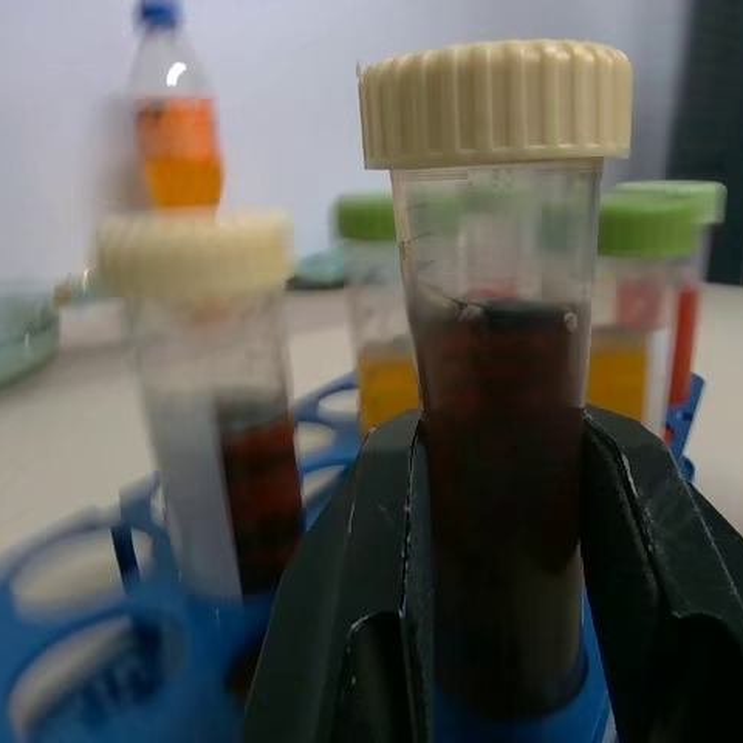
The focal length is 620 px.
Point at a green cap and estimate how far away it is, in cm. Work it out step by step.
Position in the image: (366, 215)
Edge pixels: (365, 195), (365, 240)
Span in pixels = 240 - 195 = 45 px
True span ≈ 1.2 cm
Distance from the camera = focal length · true span / span in pixels = 620 · 1.2 / 45 = 16.5 cm
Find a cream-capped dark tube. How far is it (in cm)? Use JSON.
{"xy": [493, 135], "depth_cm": 6.7}
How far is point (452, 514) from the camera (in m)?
0.085
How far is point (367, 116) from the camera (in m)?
0.076
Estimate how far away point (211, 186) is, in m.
0.509
